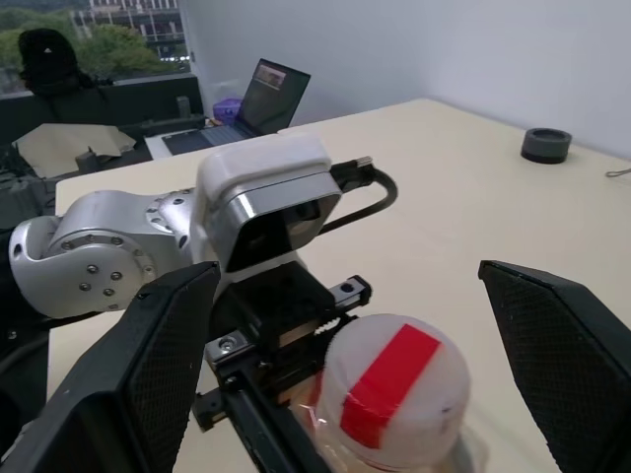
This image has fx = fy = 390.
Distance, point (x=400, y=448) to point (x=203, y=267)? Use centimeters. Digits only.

7.0

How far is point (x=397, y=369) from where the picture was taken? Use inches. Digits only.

4.3

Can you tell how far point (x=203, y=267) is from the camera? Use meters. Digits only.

0.096

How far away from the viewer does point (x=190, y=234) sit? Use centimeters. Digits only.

16.9

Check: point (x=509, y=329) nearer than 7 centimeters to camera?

no

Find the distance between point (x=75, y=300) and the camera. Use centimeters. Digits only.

21.0

